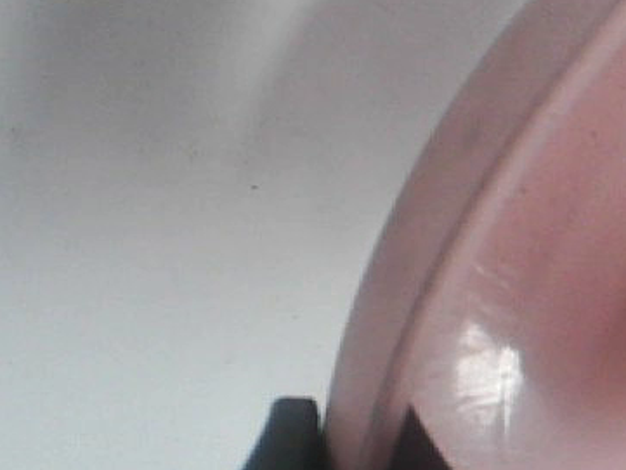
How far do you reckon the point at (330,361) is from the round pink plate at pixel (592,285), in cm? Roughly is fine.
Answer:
I get 14cm.
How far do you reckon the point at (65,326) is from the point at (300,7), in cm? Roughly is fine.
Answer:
I get 9cm.
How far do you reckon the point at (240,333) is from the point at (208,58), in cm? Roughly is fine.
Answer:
I get 7cm.
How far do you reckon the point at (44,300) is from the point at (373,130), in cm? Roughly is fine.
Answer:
I get 9cm.
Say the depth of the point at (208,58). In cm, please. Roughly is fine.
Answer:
The point at (208,58) sits about 20cm away.
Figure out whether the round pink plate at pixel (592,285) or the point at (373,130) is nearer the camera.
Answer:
The round pink plate at pixel (592,285) is closer to the camera.
